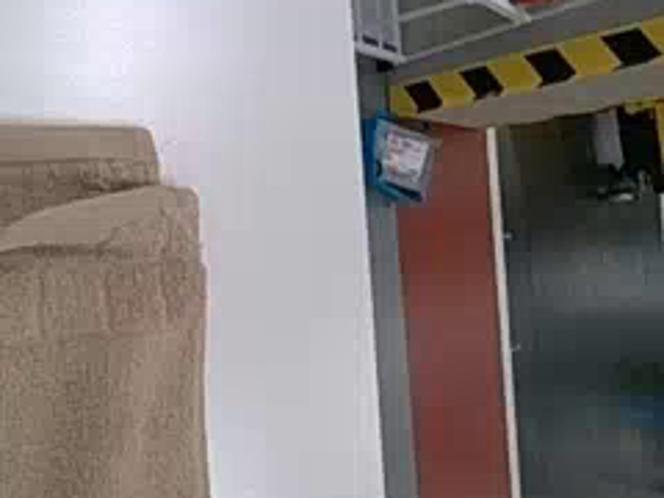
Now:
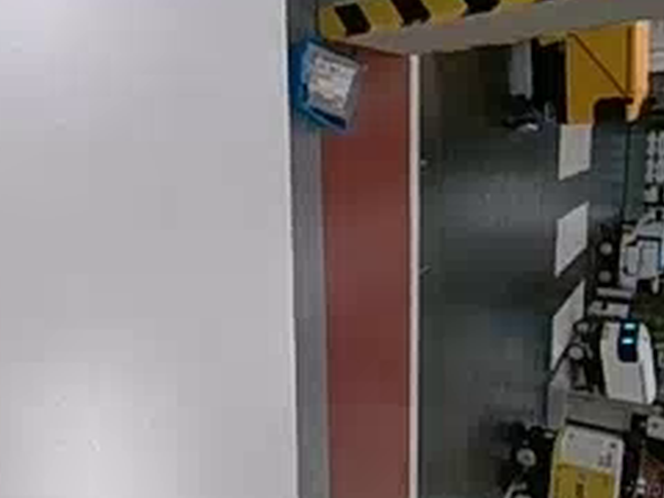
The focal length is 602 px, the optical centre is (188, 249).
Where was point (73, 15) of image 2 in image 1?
[167, 85]
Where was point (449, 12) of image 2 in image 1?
[524, 84]
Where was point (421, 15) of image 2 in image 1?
[494, 88]
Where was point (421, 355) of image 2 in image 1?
[521, 442]
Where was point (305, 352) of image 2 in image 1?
[391, 434]
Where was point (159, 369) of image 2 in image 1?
[244, 405]
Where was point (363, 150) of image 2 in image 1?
[442, 224]
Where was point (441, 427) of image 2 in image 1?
out of view
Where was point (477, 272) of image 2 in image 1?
[577, 352]
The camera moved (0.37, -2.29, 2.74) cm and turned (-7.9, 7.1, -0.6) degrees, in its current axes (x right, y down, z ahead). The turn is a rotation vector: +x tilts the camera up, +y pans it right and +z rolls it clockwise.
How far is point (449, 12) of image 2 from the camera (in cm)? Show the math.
Match in image 1: (524, 84)
Lens distortion: small
Without the rotation = (524, 84) rotated by (7.9, -7.1, 0.6) degrees = (447, 7)
Shift in y = 7 - 12 = -5 px, too small to triangulate
Depth by eye ≈ 174.3 cm
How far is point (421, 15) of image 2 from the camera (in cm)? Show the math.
Match in image 1: (494, 88)
Lens distortion: small
Without the rotation = (494, 88) rotated by (7.9, -7.1, 0.6) degrees = (419, 9)
Shift in y = 9 - 15 = -6 px, too small to triangulate
Depth by eye ≈ 179.1 cm
